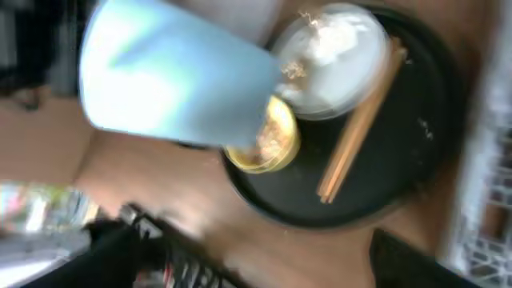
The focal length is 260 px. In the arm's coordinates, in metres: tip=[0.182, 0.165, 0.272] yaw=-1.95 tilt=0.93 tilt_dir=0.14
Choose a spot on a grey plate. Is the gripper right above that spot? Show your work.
Grey plate: at (336, 64)
Where the gripper would land: (380, 237)
Gap right in the image ≈ -0.026 m
Gap up in the image ≈ 0.258 m
Image right, in the arm's axes = (cos(yaw), sin(yaw)) = (cos(-1.95), sin(-1.95)) = (-0.370, -0.929)
Image up, in the arm's axes = (-sin(yaw), cos(yaw)) = (0.929, -0.370)
Move = gap right · image right + gap up · image up = -0.026 · (-0.370, -0.929) + 0.258 · (0.929, -0.370) = (0.249, -0.071) m
Target = tip + move = (0.182, 0.165) + (0.249, -0.071) = (0.431, 0.094) m
Distance to move = √(0.249² + (-0.071)²) = 0.259 m
Lined up (within 0.02 m)? 0.259 ≥ 0.02, so no
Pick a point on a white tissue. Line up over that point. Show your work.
White tissue: at (340, 40)
Where the gripper would land: (380, 237)
Gap right in the image ≈ -0.011 m
Gap up in the image ≈ 0.285 m
Image right, in the arm's axes = (cos(yaw), sin(yaw)) = (cos(-1.95), sin(-1.95)) = (-0.370, -0.929)
Image up, in the arm's axes = (-sin(yaw), cos(yaw)) = (0.929, -0.370)
Move = gap right · image right + gap up · image up = -0.011 · (-0.370, -0.929) + 0.285 · (0.929, -0.370) = (0.269, -0.095) m
Target = tip + move = (0.182, 0.165) + (0.269, -0.095) = (0.451, 0.070) m
Distance to move = √(0.269² + (-0.095)²) = 0.285 m
Lined up to begin with (within 0.02 m)? 0.285 ≥ 0.02, so no
